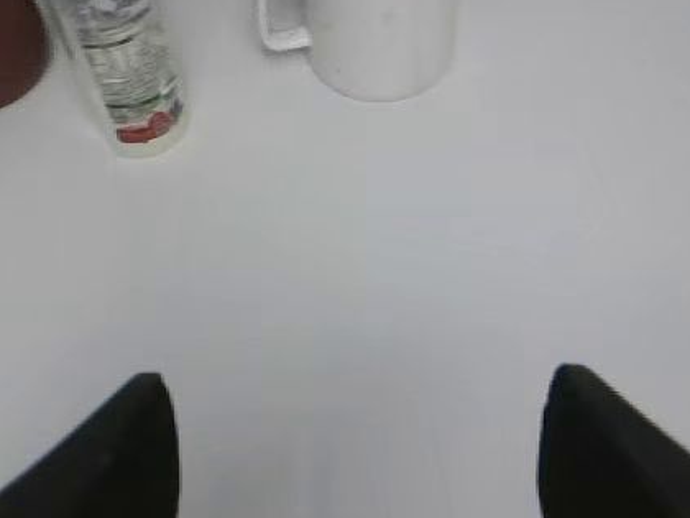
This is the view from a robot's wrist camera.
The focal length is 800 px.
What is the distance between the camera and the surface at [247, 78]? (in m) 0.485 m
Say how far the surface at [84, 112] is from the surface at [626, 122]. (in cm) 30.9 cm
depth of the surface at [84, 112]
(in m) 0.474 m
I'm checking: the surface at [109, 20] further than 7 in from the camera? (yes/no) yes
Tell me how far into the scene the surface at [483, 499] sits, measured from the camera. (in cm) 33.8 cm
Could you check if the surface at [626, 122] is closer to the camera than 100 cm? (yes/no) yes
